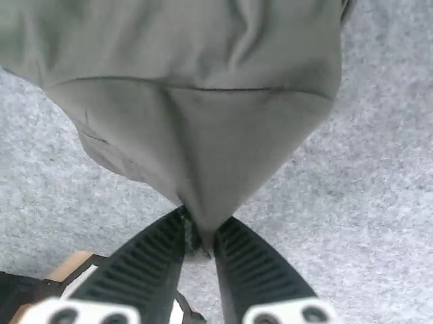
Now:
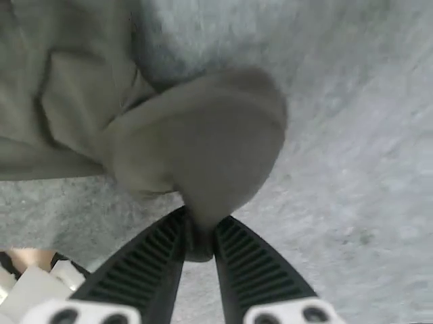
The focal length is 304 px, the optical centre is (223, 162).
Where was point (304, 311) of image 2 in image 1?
on the gripper
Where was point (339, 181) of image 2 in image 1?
out of view
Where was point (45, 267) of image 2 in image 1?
hidden
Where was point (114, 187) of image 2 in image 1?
hidden
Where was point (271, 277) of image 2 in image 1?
on the gripper
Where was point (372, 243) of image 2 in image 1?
out of view
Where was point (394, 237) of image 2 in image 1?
out of view
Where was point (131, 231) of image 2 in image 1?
hidden
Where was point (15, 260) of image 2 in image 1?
hidden
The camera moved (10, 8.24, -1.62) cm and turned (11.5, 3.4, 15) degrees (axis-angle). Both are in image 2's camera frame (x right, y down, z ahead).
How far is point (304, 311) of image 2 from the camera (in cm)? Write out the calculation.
Same point in image 1: it moves with the camera, so can't triangulate
Depth by eye: about 7.4 cm
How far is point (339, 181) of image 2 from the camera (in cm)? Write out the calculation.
Same point in image 1: out of view, so can't triangulate
Depth by eye: about 24.9 cm
